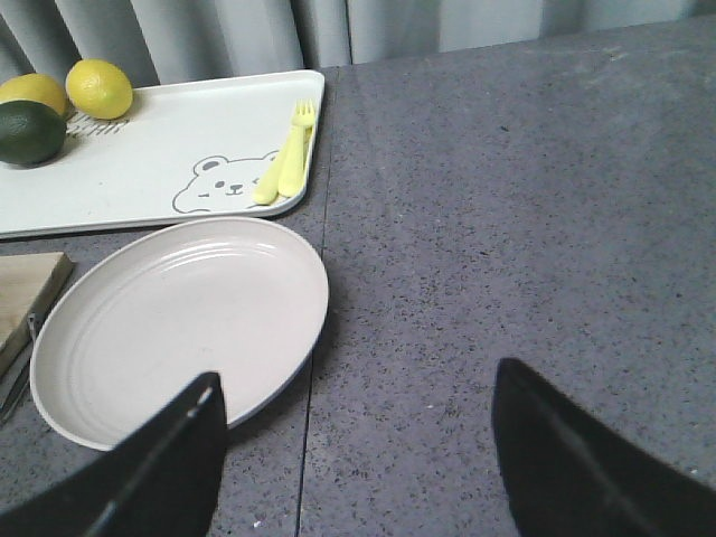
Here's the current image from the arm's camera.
Prompt: How much further from the camera does the spot at (x=420, y=143) appear to be than the spot at (x=618, y=197), in millimeters? A rough figure will do.
Response: 98mm

Prompt: How much further from the camera does the spot at (x=107, y=143) appear to be than the spot at (x=525, y=457), in millimeters? A rough figure will do.
Response: 515mm

Prompt: How much further from the camera does the spot at (x=371, y=99) appear to be than the spot at (x=499, y=265), in millimeters? A rough figure will do.
Response: 216mm

Prompt: Measure the straight-line distance from the spot at (x=107, y=143) to the spot at (x=126, y=263). In millimeters, please. A rough figure will do.
Response: 241mm

